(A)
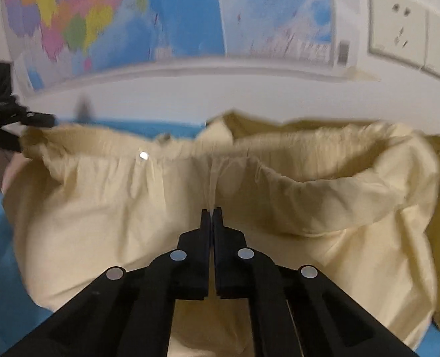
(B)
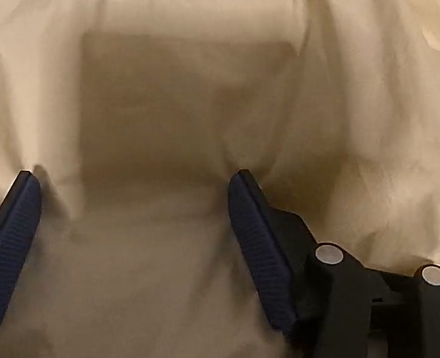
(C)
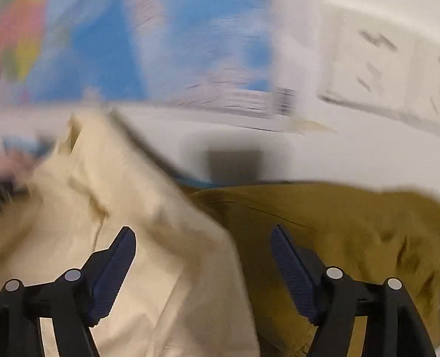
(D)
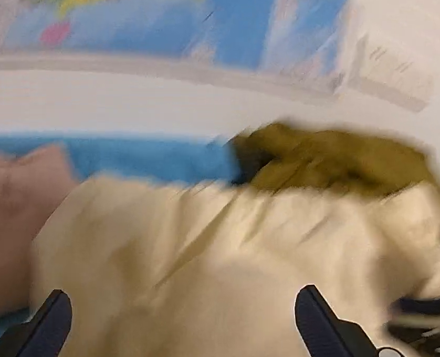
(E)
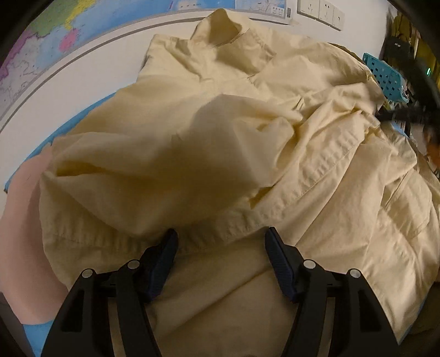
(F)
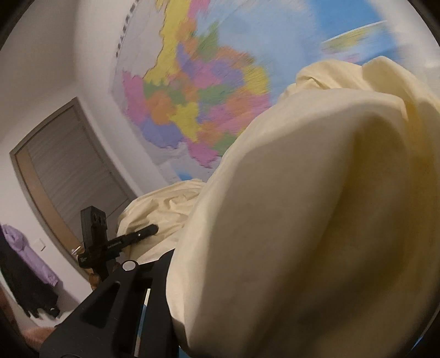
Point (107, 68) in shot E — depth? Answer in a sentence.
The range from the camera to point (107, 68) in shot E is 168 millimeters.

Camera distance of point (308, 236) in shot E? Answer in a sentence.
Measured from the camera, point (308, 236) in shot E is 106 millimeters away.

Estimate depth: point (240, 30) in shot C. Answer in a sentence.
The estimated depth of point (240, 30) in shot C from the camera is 132 millimeters.

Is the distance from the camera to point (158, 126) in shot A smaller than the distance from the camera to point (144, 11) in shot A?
nope

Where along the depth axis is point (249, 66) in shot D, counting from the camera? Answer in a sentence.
Measured from the camera, point (249, 66) in shot D is 465 millimeters away.

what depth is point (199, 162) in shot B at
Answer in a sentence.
From where the picture was taken, point (199, 162) in shot B is about 116 millimeters away.

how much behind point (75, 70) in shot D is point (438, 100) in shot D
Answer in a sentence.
The difference in camera distance, point (438, 100) in shot D minus point (75, 70) in shot D, is 280 millimeters.

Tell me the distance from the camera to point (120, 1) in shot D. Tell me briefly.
The depth of point (120, 1) in shot D is 354 millimeters.

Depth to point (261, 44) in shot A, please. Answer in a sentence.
The distance from the camera to point (261, 44) in shot A is 207 millimeters.

